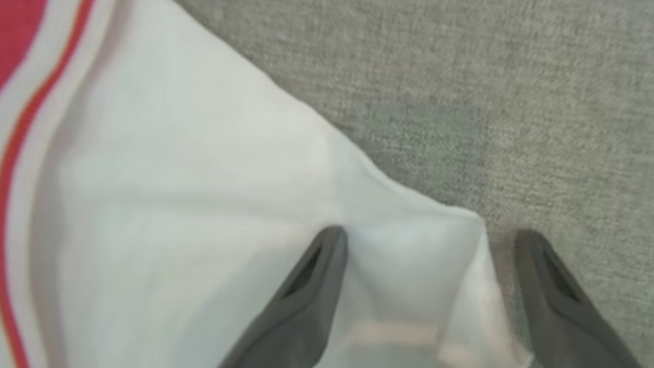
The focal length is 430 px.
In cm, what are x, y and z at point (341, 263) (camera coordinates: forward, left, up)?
(9.3, -0.3, -1.7)

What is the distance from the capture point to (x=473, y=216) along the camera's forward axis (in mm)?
88

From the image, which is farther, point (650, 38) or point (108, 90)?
point (108, 90)

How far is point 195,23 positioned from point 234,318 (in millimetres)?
63

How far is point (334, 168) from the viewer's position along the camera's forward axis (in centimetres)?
9.2

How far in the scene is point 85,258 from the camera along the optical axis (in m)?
0.104

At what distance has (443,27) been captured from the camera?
89 mm

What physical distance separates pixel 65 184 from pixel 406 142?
2.88 inches

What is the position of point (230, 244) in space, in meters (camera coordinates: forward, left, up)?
(0.099, 0.020, -0.013)

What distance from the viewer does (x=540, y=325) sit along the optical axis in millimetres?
77

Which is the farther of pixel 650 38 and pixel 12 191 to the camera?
pixel 12 191

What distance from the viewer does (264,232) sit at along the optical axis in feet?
0.320

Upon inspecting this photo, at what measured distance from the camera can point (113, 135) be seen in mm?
100

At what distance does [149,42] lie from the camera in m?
0.098

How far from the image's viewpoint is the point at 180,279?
10.1cm

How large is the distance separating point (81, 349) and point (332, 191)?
66 millimetres

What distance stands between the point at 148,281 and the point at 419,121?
0.068 metres

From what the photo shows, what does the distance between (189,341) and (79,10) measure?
0.072 metres

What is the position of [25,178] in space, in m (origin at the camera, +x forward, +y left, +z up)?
(0.103, 0.063, 0.001)

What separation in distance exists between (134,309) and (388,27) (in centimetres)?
8.2

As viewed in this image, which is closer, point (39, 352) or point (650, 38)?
point (650, 38)
